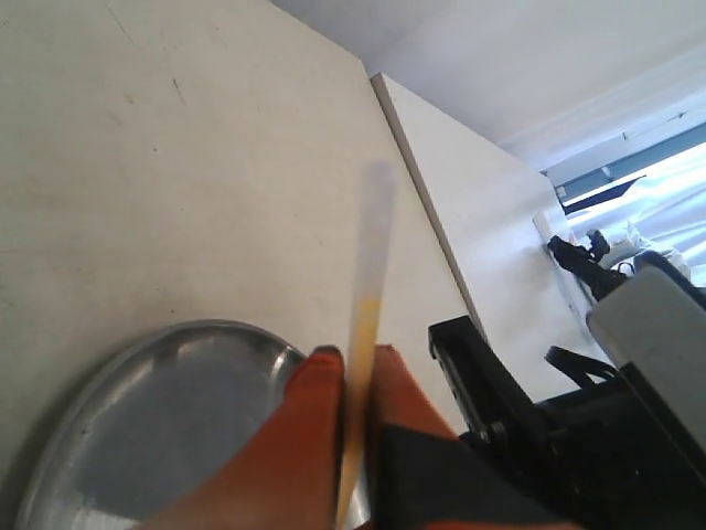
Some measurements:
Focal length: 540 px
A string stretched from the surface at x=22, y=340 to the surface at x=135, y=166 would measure 10.4 centimeters.
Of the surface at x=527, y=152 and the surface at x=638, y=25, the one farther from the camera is the surface at x=527, y=152.
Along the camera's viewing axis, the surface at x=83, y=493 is 18.8 centimeters out.
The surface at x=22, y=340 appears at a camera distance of 19.7 centimeters.
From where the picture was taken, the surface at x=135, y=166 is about 27.1 centimeters away.
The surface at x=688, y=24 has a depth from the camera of 76.8 centimeters.
